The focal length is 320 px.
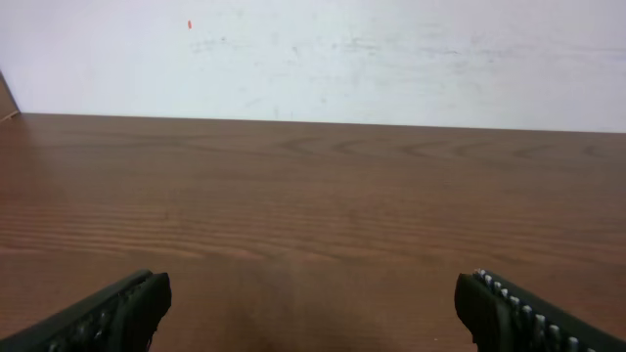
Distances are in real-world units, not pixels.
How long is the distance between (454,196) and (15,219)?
529 millimetres

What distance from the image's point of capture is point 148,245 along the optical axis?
1.075 ft

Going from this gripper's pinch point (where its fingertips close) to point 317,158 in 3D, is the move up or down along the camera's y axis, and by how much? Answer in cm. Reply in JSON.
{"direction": "up", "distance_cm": 6.1}

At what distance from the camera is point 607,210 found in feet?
1.355

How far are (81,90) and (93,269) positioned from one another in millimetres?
427

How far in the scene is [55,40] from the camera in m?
0.529

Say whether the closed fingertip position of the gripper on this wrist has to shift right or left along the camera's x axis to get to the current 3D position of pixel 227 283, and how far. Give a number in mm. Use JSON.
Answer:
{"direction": "left", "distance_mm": 80}

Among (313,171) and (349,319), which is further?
(313,171)

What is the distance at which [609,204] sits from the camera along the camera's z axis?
0.424 meters

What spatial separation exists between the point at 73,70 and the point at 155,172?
29.3 cm

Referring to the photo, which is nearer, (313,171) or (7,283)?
(7,283)

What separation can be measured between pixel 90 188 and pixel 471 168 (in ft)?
1.777

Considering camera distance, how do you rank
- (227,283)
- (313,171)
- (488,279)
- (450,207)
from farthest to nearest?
1. (313,171)
2. (450,207)
3. (227,283)
4. (488,279)

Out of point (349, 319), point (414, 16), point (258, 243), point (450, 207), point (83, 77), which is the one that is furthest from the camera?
point (83, 77)

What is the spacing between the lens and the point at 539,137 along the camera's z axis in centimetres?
60.0

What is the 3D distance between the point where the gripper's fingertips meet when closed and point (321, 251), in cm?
24.0

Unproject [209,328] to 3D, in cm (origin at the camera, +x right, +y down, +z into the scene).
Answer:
(-8.6, 12.3, 25.6)

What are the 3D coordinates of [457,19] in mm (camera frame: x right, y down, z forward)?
(234, -260, 520)

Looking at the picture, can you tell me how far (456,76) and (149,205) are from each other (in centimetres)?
53.7

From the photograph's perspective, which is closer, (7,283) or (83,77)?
(7,283)

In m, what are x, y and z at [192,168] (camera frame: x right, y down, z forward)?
(-0.178, -0.011, 0.458)

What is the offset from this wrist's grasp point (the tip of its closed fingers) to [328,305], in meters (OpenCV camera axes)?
(0.012, 0.080, 0.183)

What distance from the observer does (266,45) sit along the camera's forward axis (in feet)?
1.759

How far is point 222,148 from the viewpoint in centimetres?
51.4

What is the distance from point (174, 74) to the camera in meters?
0.560

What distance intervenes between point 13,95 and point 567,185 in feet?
3.106

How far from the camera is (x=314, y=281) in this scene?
0.299m
